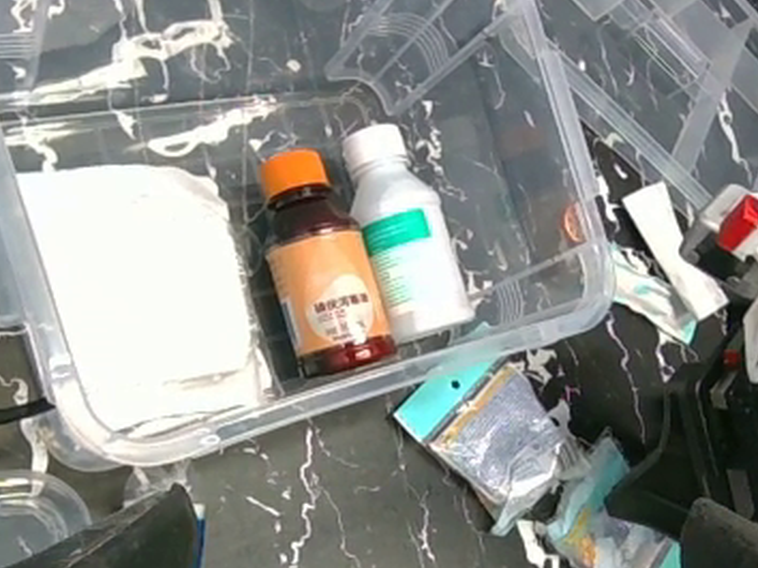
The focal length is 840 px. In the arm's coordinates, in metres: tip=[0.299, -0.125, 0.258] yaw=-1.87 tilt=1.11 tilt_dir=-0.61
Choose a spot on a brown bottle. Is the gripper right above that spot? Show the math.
Brown bottle: pixel (320, 273)
Where the gripper would land: (143, 526)
Error right in the image ≈ 0.058 m
Error up in the image ≈ 0.108 m
Image right, in the arm's axes = (cos(yaw), sin(yaw)) = (cos(-1.87), sin(-1.87)) = (-0.295, -0.956)
Image up, in the arm's axes = (-sin(yaw), cos(yaw)) = (0.956, -0.295)
Move = error right · image right + error up · image up = 0.058 · (-0.295, -0.956) + 0.108 · (0.956, -0.295) = (0.086, -0.087) m
Goal = tip + move = (0.299, -0.125) + (0.086, -0.087) = (0.385, -0.212) m
Length of the move = √(0.086² + (-0.087)²) = 0.122 m
Lined up (within 0.02 m)? 0.122 ≥ 0.02, so no
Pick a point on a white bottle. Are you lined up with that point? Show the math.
White bottle: pixel (405, 241)
Where the gripper would land: (143, 526)
Error right in the image ≈ 0.098 m
Error up in the image ≈ 0.129 m
Image right, in the arm's axes = (cos(yaw), sin(yaw)) = (cos(-1.87), sin(-1.87)) = (-0.295, -0.956)
Image up, in the arm's axes = (-sin(yaw), cos(yaw)) = (0.956, -0.295)
Move = error right · image right + error up · image up = 0.098 · (-0.295, -0.956) + 0.129 · (0.956, -0.295) = (0.094, -0.132) m
Goal = tip + move = (0.299, -0.125) + (0.094, -0.132) = (0.393, -0.257) m
Length of the move = √(0.094² + (-0.132)²) = 0.162 m
Lined up (within 0.02 m)? 0.162 ≥ 0.02, so no
